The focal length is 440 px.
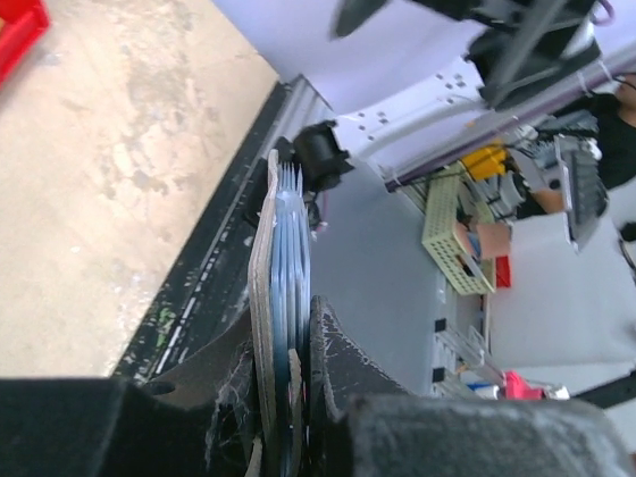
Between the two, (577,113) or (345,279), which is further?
(577,113)

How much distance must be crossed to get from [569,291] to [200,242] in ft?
9.875

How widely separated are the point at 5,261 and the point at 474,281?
906 mm

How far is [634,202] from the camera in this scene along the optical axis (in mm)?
2903

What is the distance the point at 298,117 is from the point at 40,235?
20.37 inches

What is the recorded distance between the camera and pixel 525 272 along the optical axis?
329.0 centimetres

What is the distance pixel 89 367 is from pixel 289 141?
491mm

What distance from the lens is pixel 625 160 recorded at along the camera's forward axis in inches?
57.55

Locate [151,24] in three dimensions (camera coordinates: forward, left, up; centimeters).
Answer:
(63.5, 24.4, 31.3)

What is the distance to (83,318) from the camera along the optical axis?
1.415 ft

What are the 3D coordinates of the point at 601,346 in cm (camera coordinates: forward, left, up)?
(257.5, -166.2, -63.6)

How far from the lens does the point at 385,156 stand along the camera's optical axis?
0.978m

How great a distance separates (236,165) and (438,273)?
0.580 meters

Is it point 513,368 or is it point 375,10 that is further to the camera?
point 513,368

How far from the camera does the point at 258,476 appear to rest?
0.092 meters

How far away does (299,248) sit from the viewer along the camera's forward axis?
0.110 metres

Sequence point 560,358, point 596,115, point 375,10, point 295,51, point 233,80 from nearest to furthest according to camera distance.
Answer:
point 375,10
point 233,80
point 295,51
point 596,115
point 560,358

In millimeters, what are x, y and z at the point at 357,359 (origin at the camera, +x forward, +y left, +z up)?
(90, -8, -24)

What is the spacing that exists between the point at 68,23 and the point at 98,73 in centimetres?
6.8

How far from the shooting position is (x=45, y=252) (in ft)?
1.395

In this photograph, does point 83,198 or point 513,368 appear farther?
point 513,368

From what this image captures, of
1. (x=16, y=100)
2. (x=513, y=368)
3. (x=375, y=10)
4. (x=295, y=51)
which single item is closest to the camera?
(x=375, y=10)

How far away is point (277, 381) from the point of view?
0.315 ft
